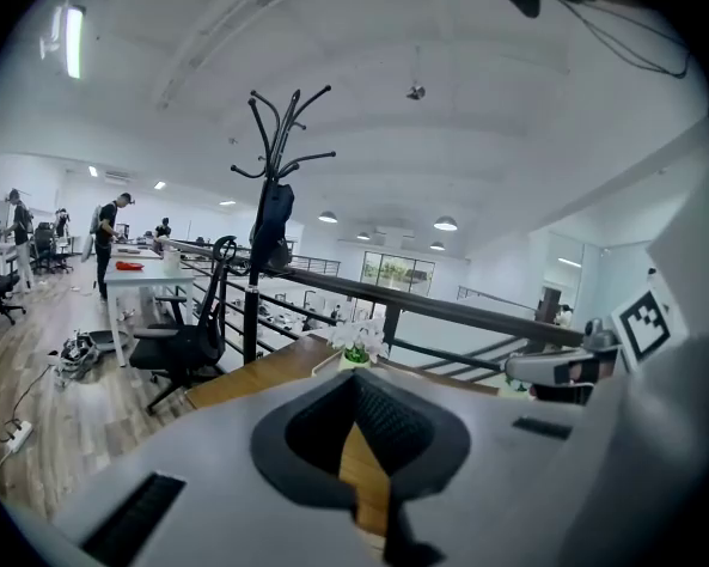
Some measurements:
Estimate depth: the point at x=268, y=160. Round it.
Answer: 48 centimetres
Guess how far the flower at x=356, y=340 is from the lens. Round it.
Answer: 48 centimetres
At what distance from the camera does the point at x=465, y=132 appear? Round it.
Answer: 217 centimetres
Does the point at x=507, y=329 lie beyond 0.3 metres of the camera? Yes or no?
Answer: Yes
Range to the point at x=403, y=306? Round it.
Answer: 77 centimetres
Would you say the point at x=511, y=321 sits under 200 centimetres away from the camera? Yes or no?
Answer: Yes
